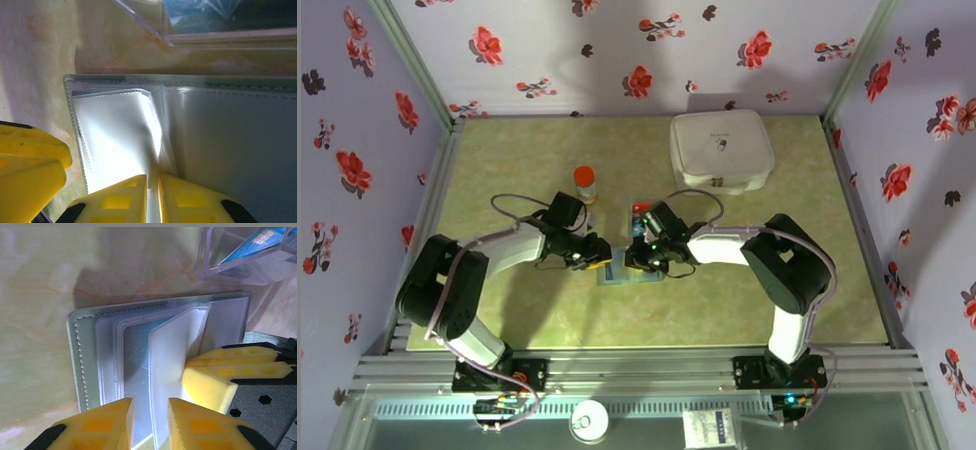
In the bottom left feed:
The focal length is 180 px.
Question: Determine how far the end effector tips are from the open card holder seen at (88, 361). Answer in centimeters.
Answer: ~3.6 centimeters.

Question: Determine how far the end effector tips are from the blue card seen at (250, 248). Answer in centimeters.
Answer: ~10.1 centimeters.

